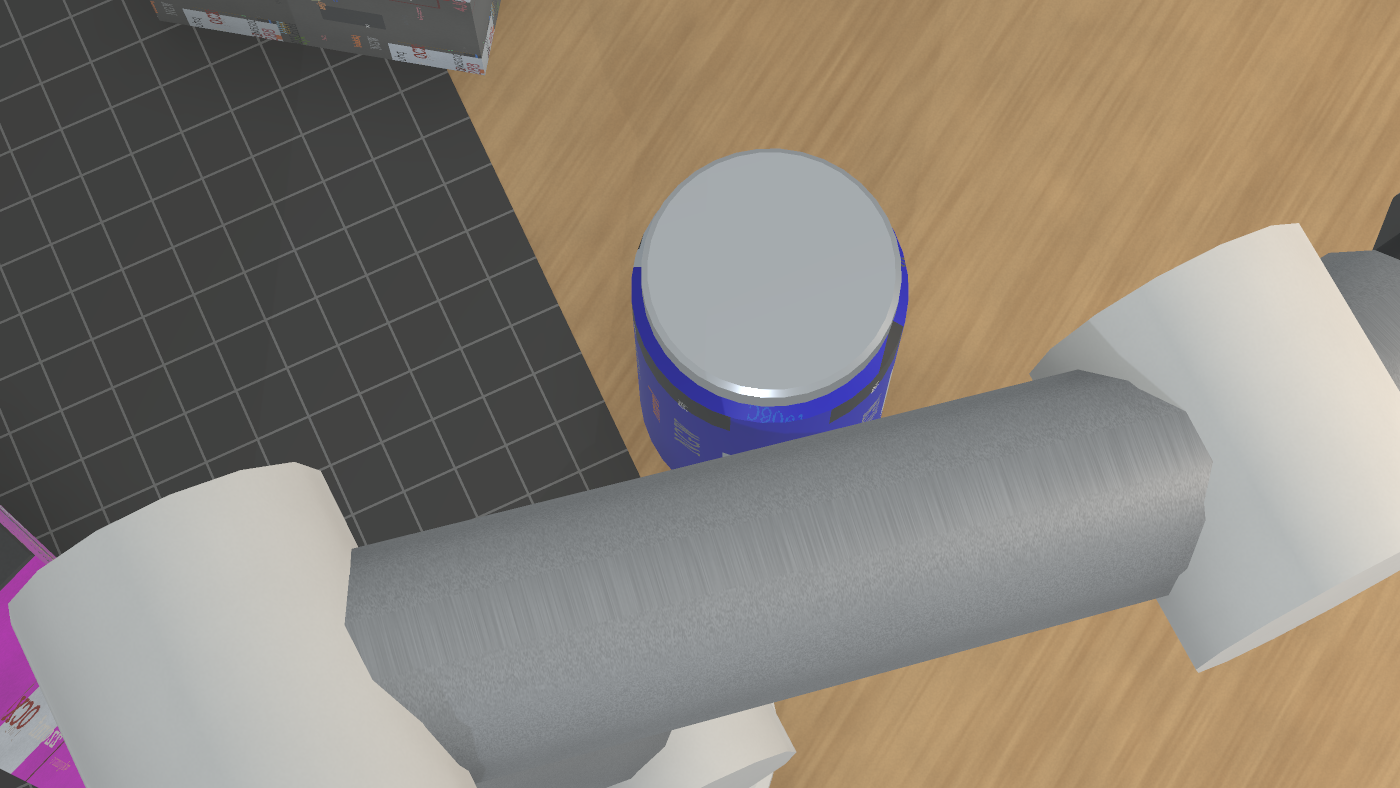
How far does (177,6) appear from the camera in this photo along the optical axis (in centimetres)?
103.3

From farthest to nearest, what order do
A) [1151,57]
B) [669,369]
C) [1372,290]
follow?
[1151,57] → [669,369] → [1372,290]

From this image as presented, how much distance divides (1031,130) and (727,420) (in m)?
0.224

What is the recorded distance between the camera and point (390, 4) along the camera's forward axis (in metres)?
0.992

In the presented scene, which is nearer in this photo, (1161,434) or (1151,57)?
(1161,434)

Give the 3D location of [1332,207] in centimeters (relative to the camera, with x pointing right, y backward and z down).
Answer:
(23.4, -103.3, -6.9)

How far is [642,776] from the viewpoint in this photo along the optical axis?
81.1 centimetres

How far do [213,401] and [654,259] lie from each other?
0.224 metres

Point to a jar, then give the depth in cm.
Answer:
(764, 306), 86.4 cm

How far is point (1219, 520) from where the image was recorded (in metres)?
0.643

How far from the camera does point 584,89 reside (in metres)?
1.045

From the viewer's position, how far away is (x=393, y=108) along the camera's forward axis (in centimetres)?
104.3

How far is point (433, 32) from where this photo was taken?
3.318 feet

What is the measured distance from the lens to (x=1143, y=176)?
1036mm

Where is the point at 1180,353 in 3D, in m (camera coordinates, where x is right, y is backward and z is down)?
(0.112, -0.648, -0.009)

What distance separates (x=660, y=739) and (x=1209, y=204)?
347 mm

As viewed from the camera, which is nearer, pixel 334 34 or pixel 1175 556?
pixel 1175 556

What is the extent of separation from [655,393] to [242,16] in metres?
0.236
